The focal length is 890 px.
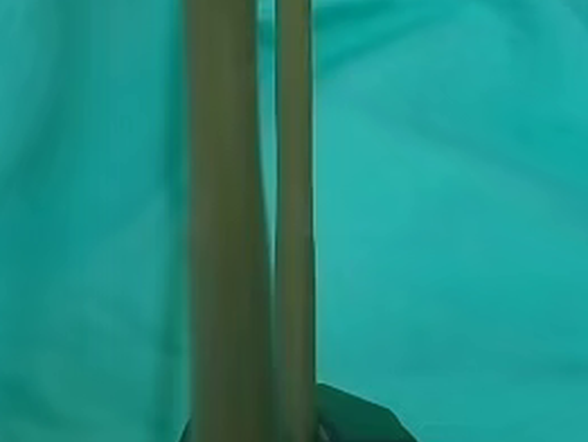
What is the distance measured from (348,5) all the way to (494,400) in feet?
0.27

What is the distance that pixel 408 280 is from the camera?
0.521ft

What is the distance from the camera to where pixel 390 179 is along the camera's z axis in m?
0.17

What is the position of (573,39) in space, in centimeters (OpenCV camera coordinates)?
(5.5, -3.5, 18.7)

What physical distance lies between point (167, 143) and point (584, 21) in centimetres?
9.4

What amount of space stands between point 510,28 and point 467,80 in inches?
0.63

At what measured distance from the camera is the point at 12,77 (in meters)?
0.16

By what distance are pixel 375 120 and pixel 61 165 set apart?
5.8 centimetres

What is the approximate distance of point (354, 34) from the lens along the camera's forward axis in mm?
182

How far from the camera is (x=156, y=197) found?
15.4 centimetres

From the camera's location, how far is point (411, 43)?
0.597ft

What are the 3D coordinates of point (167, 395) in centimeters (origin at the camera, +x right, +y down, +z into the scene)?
(-2.0, 2.8, 14.1)

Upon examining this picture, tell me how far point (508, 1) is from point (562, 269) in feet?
0.19

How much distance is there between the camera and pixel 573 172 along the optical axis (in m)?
0.18

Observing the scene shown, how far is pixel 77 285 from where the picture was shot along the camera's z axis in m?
0.15

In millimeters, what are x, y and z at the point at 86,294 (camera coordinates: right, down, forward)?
(-34, 12, 145)

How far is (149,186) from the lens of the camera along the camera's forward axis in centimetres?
15.5
